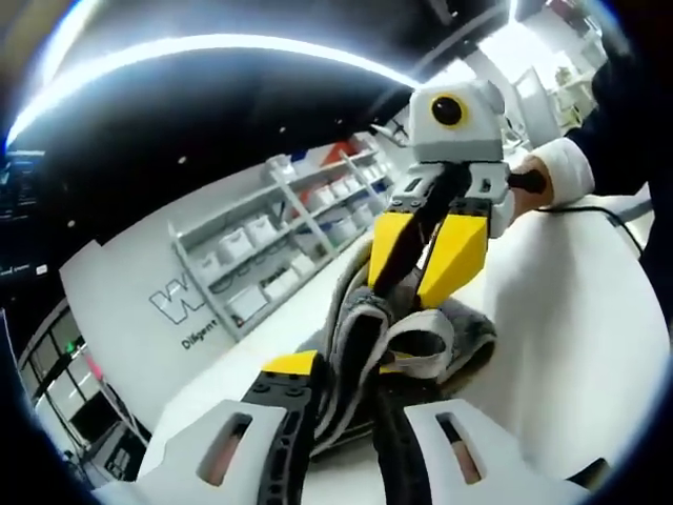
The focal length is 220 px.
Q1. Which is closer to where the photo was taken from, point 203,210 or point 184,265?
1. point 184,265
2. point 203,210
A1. 1

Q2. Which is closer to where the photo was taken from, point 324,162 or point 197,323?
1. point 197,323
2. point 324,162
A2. 1

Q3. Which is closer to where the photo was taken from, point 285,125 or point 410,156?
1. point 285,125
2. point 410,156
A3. 1

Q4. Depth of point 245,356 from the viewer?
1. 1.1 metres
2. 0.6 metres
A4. 2

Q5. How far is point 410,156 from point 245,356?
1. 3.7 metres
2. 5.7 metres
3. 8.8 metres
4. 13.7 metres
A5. 2

